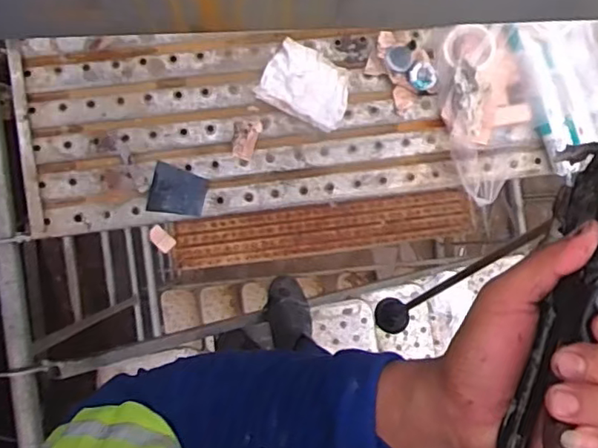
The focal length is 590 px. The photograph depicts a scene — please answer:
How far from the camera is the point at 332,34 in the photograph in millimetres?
1092

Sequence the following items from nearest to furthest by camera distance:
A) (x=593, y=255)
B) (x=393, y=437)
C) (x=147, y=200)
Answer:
1. (x=593, y=255)
2. (x=393, y=437)
3. (x=147, y=200)

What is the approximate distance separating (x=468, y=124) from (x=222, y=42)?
479mm

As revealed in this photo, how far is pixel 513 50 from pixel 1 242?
3.220 ft

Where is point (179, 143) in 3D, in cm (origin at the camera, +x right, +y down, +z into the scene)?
(-21.4, -14.4, 104.7)

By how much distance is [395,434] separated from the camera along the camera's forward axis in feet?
1.105

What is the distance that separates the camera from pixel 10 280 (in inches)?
40.37

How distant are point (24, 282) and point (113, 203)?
0.725ft

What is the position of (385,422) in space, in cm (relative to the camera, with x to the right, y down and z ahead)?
(5.0, 11.5, 33.8)

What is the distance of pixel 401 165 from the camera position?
1087 mm

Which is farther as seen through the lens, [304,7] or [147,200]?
[147,200]

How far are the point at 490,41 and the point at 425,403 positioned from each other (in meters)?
0.910

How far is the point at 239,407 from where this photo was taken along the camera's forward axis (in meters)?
0.380

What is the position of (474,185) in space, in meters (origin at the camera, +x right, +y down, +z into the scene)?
(0.326, -0.071, 1.089)

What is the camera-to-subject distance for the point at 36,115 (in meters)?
1.028

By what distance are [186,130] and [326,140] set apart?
257 mm

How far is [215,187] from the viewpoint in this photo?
3.489 feet

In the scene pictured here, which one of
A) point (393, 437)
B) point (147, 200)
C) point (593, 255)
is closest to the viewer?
point (593, 255)

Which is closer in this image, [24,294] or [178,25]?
[178,25]

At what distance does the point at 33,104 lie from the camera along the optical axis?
3.383 ft

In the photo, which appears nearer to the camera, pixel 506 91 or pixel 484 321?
pixel 484 321

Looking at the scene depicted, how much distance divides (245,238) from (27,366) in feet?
6.452

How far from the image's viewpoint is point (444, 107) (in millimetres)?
1089
